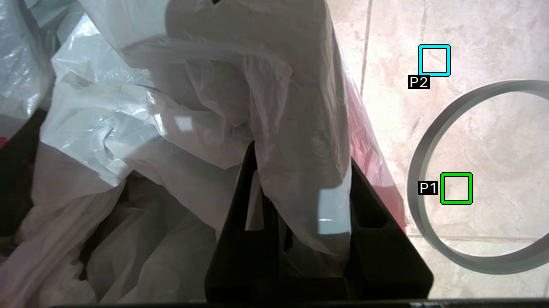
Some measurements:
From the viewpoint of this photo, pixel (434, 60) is two hundred ninety-one millimetres away.
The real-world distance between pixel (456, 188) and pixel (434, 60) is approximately one hundred forty-three millimetres.
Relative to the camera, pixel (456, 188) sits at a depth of three hundred seven millimetres.
